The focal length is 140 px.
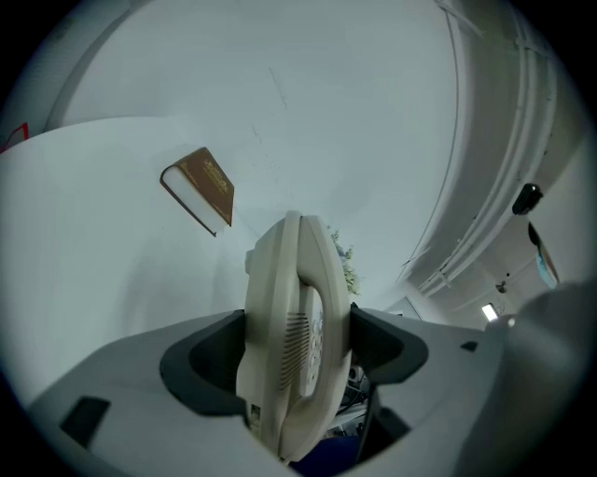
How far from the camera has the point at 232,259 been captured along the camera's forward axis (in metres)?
0.317

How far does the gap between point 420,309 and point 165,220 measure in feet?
12.079

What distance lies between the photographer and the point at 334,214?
0.652 metres

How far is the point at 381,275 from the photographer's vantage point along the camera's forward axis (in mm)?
1586

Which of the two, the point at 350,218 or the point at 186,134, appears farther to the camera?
the point at 350,218

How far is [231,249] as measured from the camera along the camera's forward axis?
33.2 centimetres

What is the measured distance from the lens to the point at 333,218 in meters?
0.668

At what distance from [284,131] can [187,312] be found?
48.2 cm

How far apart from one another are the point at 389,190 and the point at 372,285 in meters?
1.536

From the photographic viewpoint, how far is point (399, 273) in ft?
6.427

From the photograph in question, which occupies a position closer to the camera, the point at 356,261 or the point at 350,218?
the point at 350,218

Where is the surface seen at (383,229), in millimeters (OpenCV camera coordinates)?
(611, -72, 891)

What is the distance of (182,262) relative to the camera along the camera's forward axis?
175 mm

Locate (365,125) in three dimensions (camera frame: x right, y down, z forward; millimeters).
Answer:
(251, -418, 399)

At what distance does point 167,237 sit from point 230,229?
0.214 m

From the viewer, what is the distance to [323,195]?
0.559 m

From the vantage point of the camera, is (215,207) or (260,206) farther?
(260,206)
